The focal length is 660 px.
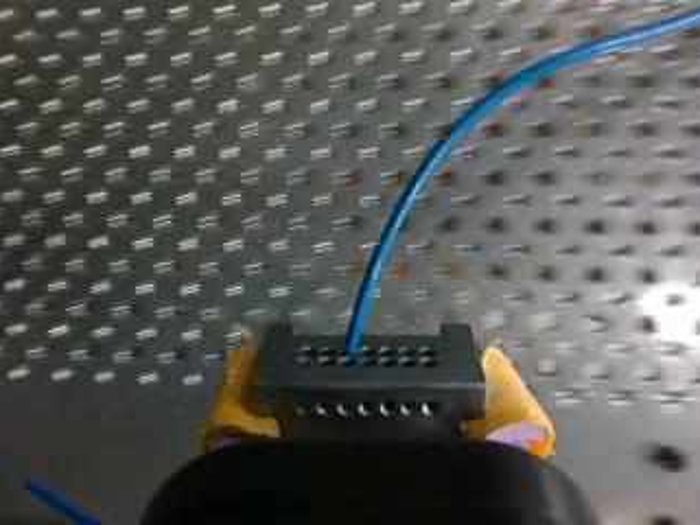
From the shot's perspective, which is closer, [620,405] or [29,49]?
[620,405]

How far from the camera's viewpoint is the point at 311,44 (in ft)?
0.926

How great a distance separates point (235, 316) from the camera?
0.934 feet

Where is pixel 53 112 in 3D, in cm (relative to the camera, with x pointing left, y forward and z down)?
(13.0, 29.3, -6.6)

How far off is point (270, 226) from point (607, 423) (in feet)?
0.533

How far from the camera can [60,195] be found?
0.962ft

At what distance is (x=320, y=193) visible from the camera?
0.281 meters

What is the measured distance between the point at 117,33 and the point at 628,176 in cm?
22.5

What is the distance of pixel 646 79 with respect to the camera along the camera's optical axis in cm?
26.9

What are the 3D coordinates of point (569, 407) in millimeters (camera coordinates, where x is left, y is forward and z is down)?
(-91, 270, 60)

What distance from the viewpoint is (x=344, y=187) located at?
0.280 meters

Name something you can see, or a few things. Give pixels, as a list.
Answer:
- blue cable (416, 187)

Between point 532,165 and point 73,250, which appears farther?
point 73,250

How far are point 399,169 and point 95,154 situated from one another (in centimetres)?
13.3

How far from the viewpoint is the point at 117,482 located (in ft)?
0.953

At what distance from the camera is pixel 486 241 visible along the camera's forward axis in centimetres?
27.4

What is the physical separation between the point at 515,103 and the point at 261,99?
0.350 ft

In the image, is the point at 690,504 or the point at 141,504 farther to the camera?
the point at 141,504
